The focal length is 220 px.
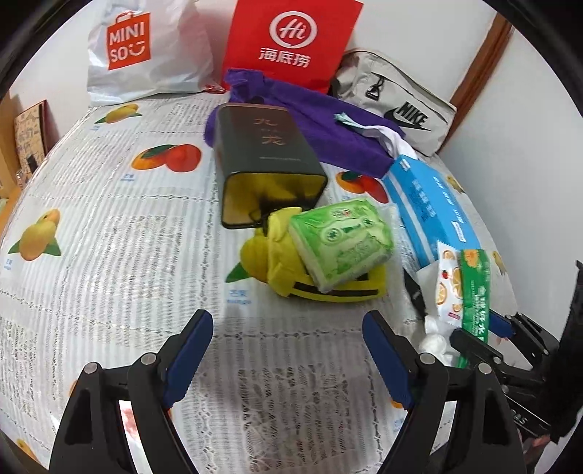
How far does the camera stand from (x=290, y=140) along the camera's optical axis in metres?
0.169

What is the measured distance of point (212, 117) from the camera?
211mm

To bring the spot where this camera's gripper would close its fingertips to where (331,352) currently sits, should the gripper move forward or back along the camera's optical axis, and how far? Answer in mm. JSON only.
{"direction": "forward", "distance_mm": 20}

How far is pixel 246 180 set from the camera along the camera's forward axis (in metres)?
0.142

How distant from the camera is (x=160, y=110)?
25.5cm

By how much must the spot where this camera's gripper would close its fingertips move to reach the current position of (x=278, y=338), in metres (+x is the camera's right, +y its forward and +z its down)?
(-0.006, 0.016, 0.024)

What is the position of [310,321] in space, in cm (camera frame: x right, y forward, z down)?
(1.7, 15.9, 5.0)

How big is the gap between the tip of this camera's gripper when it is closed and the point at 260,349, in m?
0.036

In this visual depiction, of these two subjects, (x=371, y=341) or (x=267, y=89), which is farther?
(x=267, y=89)

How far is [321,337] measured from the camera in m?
0.155

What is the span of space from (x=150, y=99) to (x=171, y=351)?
16.20 inches

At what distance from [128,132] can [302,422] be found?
36.9 cm

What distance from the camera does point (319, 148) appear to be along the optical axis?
0.259 m

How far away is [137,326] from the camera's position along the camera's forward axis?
12.0 centimetres

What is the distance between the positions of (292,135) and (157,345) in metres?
0.193

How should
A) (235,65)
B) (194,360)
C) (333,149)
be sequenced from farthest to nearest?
(235,65) → (333,149) → (194,360)

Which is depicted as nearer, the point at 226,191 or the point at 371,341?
the point at 371,341

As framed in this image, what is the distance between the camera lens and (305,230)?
14.4 cm

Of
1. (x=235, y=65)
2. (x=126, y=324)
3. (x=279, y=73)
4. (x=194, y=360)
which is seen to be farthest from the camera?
(x=279, y=73)

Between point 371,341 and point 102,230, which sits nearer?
point 371,341

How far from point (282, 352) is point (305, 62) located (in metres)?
0.472

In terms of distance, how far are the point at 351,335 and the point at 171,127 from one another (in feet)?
1.057

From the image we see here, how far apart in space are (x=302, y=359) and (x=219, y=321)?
6.2 cm

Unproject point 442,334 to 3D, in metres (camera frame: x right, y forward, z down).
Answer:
(0.120, 0.135, 0.063)

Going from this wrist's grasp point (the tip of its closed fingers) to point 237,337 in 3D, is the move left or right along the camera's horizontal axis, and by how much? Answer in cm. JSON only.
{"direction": "left", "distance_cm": 3.3}

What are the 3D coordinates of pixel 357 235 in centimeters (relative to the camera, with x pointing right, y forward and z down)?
(4.7, 14.4, -1.2)

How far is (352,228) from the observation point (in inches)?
5.73
